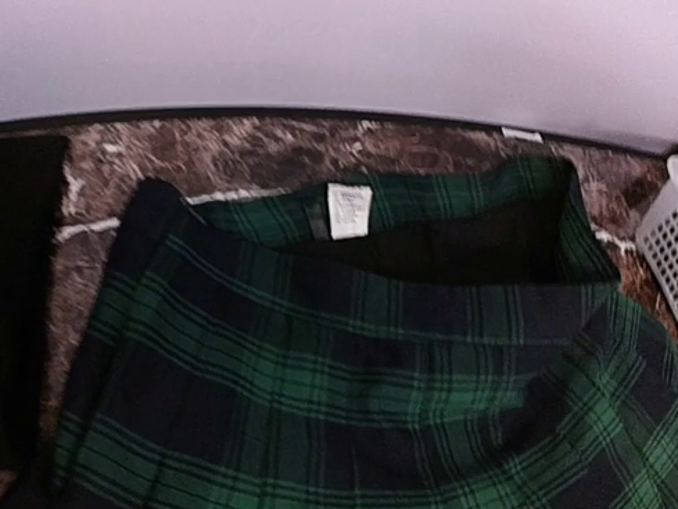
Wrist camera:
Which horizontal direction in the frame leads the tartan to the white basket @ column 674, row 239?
Right.

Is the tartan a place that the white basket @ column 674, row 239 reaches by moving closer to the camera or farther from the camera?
Closer.

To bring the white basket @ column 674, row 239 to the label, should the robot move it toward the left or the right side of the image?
Left.

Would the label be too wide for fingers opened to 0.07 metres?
No.

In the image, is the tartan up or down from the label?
Down.

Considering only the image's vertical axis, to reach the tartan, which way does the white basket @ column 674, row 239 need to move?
Down.

